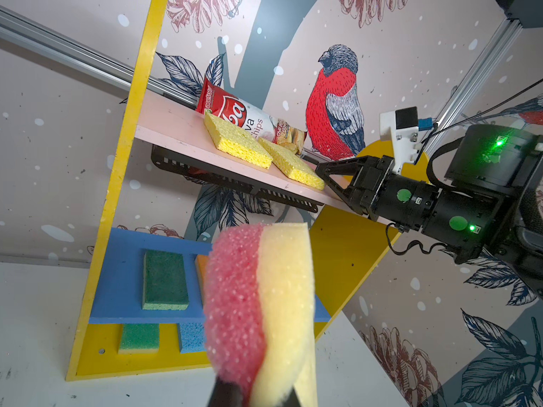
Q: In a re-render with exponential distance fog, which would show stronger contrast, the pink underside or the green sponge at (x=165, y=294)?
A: The pink underside.
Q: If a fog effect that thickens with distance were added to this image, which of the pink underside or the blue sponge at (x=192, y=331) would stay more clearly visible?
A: The pink underside.
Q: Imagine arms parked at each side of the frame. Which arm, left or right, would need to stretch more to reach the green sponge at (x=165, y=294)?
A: Right.
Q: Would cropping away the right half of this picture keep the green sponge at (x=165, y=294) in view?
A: Yes.
